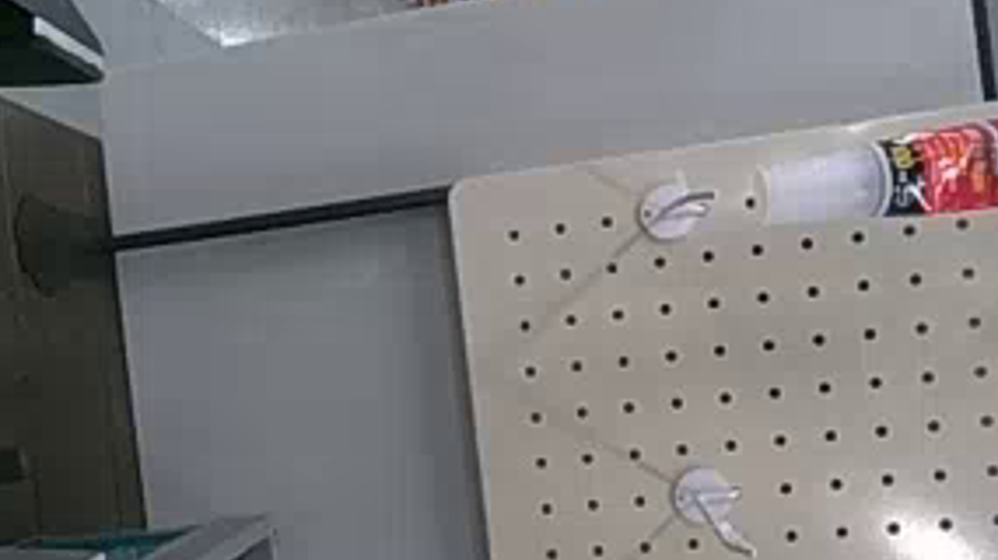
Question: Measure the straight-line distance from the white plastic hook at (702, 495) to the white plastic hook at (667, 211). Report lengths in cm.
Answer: 17.4 cm.

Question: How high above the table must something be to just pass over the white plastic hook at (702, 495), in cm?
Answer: 3.4 cm.

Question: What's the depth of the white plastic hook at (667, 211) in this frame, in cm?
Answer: 45.9 cm.

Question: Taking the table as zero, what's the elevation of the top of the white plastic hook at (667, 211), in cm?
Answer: 11.3 cm.

